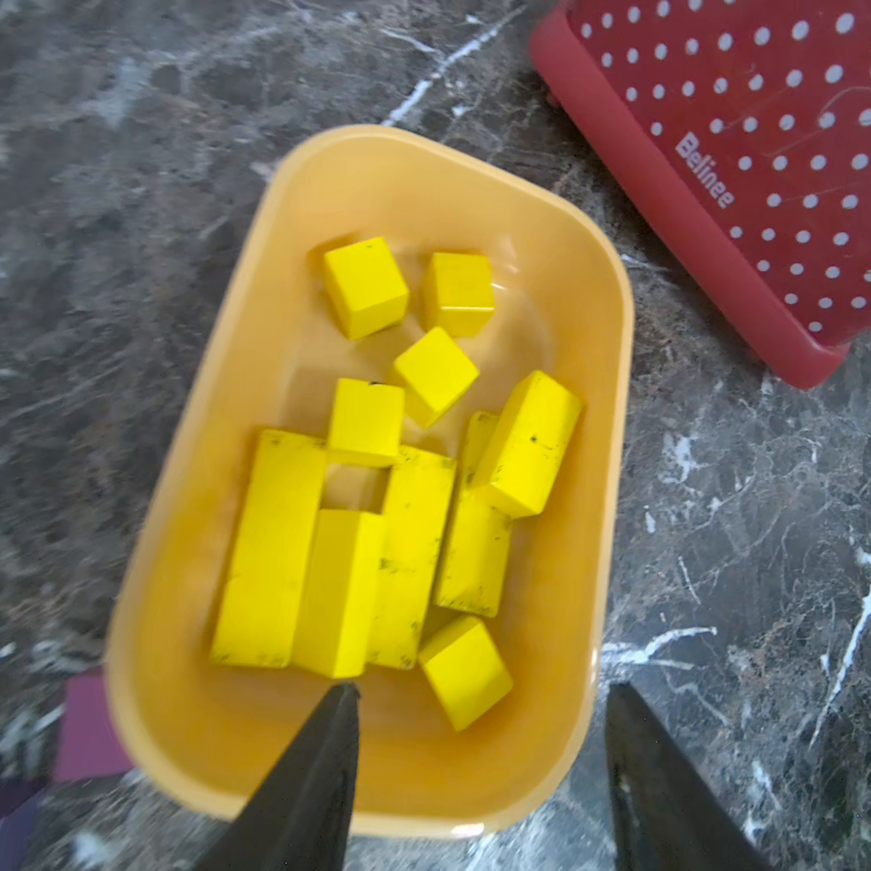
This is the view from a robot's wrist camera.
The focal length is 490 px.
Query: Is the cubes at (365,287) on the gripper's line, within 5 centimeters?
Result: No
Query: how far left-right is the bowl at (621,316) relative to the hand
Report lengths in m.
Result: Should be 0.066 meters to the right.
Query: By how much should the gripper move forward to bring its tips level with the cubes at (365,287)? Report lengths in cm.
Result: About 17.0 centimeters, forward only.
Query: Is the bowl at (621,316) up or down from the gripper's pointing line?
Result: The gripper should go up.
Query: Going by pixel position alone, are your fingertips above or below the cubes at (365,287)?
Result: In the image, the fingertips are below the cubes at (365,287).
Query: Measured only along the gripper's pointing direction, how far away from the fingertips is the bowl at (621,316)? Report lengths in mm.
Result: About 163 millimeters, forward only.
